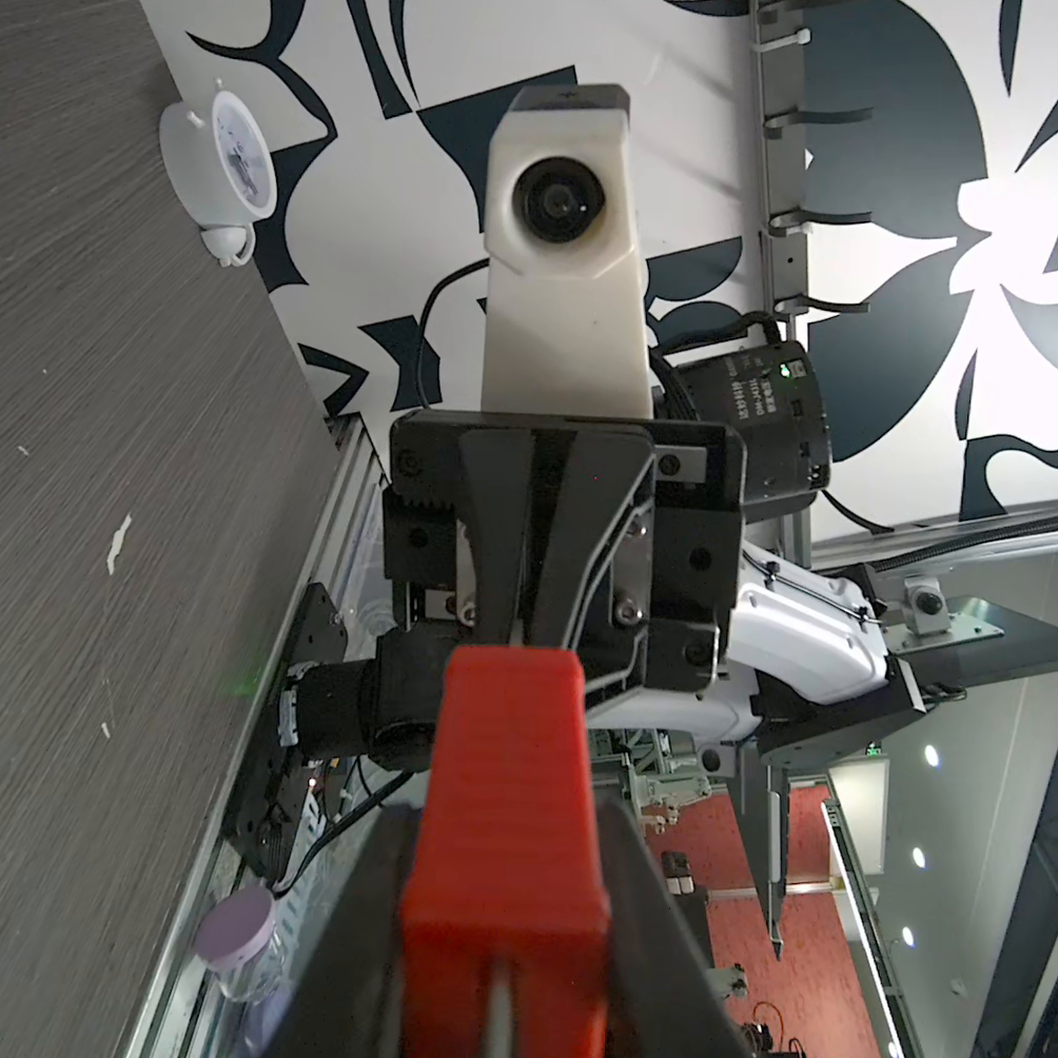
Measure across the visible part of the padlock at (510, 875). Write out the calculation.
True size ≈ 1.9 cm
Opposite edges: (409, 875), (602, 875)
Size in pixels = 602 − 409 = 193 px
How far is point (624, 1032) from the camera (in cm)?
6.6
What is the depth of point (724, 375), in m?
0.259
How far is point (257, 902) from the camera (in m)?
0.407
